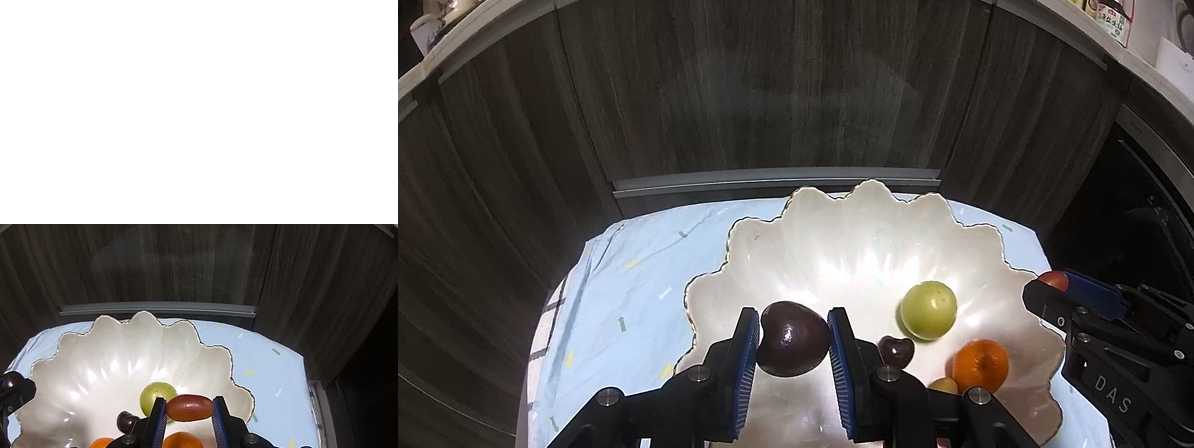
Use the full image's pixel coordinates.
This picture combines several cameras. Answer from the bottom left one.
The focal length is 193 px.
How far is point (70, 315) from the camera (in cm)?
50.9
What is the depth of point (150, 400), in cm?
20.2
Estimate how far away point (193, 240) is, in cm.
34.2
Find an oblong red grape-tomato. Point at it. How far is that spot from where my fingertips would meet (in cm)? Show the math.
Where the fingertips would meet: at (190, 405), depth: about 12.9 cm
Oblong red grape-tomato: at (190, 407), depth: about 11.2 cm
Ahead = object depth - fingertip depth = 11.2 - 12.9 = -1.7 cm
Right of the fingertips: about 0.0 cm
Down from the fingertips: about -0.4 cm
Total distance = sqrt(ahead^2 + right^2 + down^2) = sqrt((-1.7)^2 + 0.0^2 + (-0.4)^2) = 1.7 cm
